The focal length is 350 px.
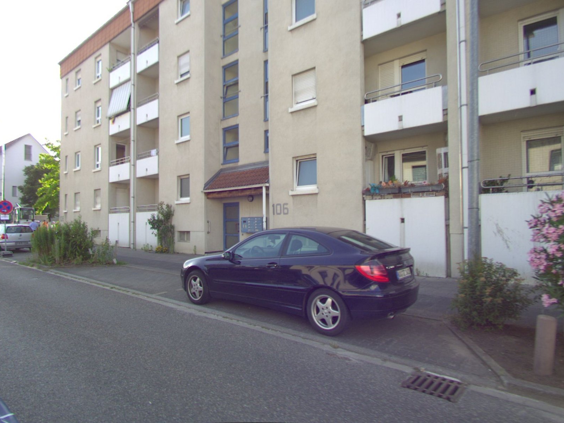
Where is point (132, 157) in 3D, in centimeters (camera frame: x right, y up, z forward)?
(-805, 284, 1836)

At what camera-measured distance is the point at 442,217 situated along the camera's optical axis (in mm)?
9047

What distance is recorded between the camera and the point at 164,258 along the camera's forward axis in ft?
50.4

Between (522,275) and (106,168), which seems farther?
(106,168)

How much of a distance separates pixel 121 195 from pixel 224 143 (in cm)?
928

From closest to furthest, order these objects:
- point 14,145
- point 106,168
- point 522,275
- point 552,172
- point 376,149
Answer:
point 522,275, point 552,172, point 376,149, point 106,168, point 14,145

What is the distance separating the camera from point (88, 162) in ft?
72.3

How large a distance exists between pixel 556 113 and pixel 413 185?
135 inches

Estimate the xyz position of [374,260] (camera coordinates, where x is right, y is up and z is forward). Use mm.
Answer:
(1118, -581, 4374)

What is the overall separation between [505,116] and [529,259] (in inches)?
131

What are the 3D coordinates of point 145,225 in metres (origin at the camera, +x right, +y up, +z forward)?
(-7.01, -0.67, 17.55)

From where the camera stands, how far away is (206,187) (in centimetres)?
1487

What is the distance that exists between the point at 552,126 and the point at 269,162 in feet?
25.6

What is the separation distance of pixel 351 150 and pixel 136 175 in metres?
12.4

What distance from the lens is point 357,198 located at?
1043cm

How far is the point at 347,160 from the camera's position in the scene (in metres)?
10.7

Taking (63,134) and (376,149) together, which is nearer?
(376,149)

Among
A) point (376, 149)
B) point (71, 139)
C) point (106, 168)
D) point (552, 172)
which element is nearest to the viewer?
point (552, 172)

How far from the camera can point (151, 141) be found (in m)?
19.2

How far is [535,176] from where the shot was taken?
9081 mm

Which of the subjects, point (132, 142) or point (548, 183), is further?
point (132, 142)

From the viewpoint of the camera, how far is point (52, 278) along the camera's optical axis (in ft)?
32.5

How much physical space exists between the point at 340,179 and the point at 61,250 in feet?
31.1
